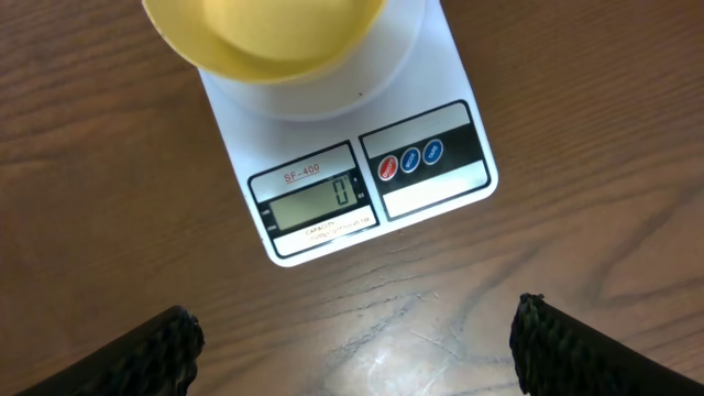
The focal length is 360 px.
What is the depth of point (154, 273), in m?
0.24
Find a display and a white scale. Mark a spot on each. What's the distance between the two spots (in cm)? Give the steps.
Display: pixel (301, 207), depth: about 22.2 cm
White scale: pixel (358, 144), depth: about 21.7 cm
Offset in the image plane: about 5.1 cm
Depth offset = 22.2 - 21.7 = 0.5 cm
Straight-line distance = sqrt(offset in the image plane^2 + depth offset^2) = sqrt(5.1^2 + 0.5^2) = 5.1 cm
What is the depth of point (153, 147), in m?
0.24
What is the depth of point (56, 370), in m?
0.25
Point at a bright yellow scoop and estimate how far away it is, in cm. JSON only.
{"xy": [270, 42], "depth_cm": 19.9}
